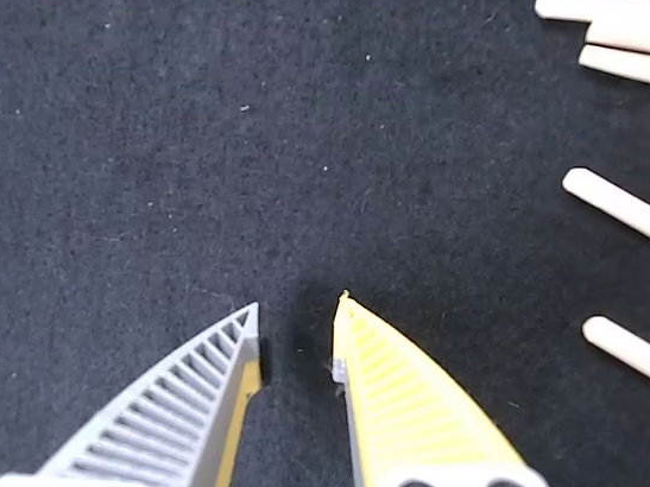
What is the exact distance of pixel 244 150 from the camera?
12.8 centimetres

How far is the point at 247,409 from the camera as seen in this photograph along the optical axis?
12.8 centimetres

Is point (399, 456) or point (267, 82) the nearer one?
point (399, 456)

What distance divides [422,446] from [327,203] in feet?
0.200

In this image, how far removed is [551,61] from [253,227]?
0.075 metres

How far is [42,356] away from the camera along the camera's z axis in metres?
0.133

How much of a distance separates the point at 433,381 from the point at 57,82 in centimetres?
11.4

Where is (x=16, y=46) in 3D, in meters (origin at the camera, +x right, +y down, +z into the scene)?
(-0.079, -0.050, 0.134)

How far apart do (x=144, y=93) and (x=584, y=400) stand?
0.122m

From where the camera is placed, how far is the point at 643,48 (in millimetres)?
115

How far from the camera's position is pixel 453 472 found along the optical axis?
72 mm

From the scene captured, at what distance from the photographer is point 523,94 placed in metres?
0.121

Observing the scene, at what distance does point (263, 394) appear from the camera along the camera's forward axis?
128mm

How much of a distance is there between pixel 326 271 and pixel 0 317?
84 millimetres

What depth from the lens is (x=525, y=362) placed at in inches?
4.78

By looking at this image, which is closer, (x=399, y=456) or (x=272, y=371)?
(x=399, y=456)

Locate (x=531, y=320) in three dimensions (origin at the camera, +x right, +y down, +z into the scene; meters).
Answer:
(0.045, 0.017, 0.121)

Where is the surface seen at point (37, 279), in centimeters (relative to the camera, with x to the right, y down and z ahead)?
(-7.2, 0.9, 13.3)

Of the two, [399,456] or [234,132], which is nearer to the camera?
[399,456]

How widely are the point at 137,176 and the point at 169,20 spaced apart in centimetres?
3.9

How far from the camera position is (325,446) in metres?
0.126
